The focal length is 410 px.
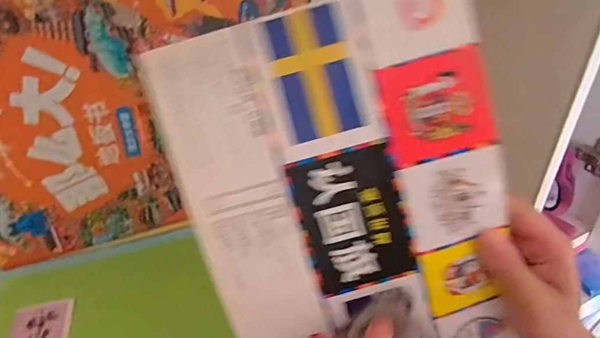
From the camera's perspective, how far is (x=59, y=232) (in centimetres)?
47.2

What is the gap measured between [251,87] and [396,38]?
0.281 ft

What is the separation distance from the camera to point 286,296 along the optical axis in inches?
10.11

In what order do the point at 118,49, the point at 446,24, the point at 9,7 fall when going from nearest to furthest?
the point at 446,24 → the point at 9,7 → the point at 118,49

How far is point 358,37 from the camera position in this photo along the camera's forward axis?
0.225 meters

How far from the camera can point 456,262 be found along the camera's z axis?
0.246 meters

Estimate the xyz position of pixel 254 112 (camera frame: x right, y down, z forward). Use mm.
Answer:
(-24, -32, 240)

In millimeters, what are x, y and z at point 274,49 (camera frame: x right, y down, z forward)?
(-13, -66, 235)

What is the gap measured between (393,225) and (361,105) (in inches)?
2.87

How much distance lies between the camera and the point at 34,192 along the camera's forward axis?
0.442 m

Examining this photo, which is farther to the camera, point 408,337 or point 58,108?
point 58,108

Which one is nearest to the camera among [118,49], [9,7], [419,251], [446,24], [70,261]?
[446,24]

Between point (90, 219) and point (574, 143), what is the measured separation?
608 millimetres

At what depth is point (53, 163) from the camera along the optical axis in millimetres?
439

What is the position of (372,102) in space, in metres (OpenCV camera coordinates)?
(0.042, -0.038, 0.229)

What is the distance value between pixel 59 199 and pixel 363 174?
357 millimetres

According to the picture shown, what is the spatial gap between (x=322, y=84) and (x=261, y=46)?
0.040 meters

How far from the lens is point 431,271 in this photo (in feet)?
0.808

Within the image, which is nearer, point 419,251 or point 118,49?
point 419,251

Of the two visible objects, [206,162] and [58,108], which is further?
[58,108]

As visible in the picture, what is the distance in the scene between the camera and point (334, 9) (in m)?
0.225

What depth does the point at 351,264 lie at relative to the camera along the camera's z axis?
246mm

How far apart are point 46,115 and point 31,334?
0.643ft
